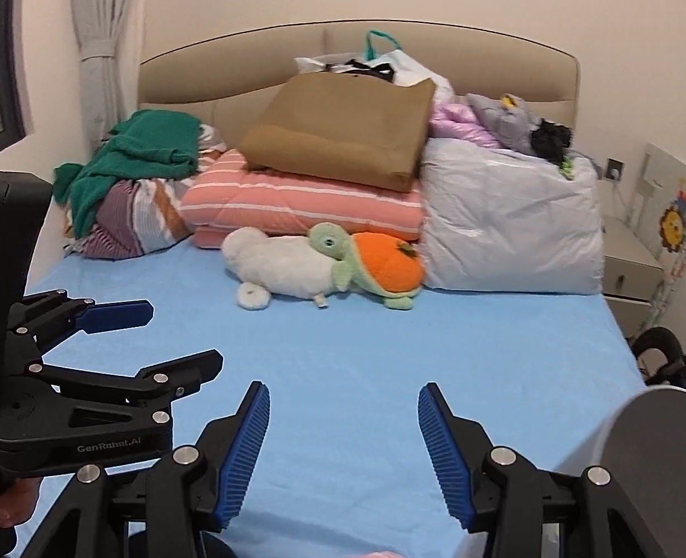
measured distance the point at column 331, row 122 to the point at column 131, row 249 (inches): 26.7
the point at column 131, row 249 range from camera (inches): 35.0
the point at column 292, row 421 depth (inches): 18.9
